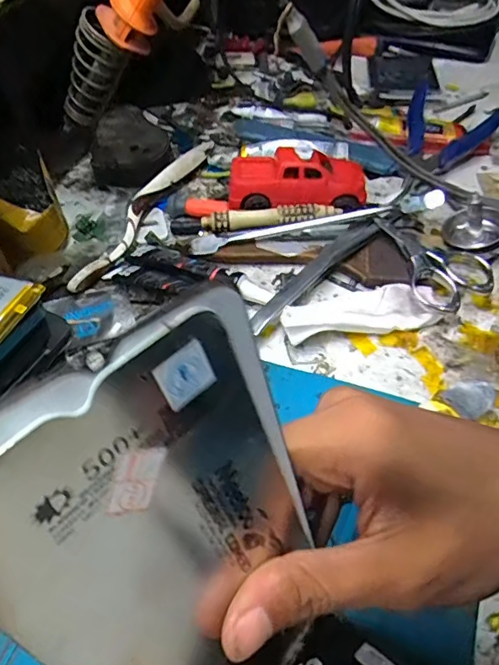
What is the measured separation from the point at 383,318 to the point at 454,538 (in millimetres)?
158

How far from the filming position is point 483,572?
15.6cm

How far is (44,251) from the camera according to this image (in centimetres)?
34.2

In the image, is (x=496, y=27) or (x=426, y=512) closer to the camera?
(x=426, y=512)

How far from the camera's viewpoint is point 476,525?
154 mm

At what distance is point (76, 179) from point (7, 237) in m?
0.119

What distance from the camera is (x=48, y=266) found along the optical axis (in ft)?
1.124

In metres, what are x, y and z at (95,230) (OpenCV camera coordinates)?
(-0.110, -0.073, 0.369)

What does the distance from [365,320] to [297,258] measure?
69mm

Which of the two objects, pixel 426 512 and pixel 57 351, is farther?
pixel 57 351

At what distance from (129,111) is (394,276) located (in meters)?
0.273

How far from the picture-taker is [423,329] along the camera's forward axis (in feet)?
0.979

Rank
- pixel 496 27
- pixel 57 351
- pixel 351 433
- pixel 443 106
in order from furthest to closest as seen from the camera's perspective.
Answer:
pixel 496 27, pixel 443 106, pixel 57 351, pixel 351 433

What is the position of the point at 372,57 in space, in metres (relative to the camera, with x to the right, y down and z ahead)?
(0.130, -0.289, 0.546)

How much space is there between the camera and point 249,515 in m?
0.143

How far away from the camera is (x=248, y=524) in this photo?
144 millimetres

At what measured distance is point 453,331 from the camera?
0.978 feet

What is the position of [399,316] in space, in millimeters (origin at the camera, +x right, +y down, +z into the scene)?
(86, -9, 297)

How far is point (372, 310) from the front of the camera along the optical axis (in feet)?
0.971

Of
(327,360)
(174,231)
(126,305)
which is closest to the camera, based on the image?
(327,360)

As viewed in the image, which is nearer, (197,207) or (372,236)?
(372,236)

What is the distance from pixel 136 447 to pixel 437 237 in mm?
280

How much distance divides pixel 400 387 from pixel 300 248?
11.4 cm
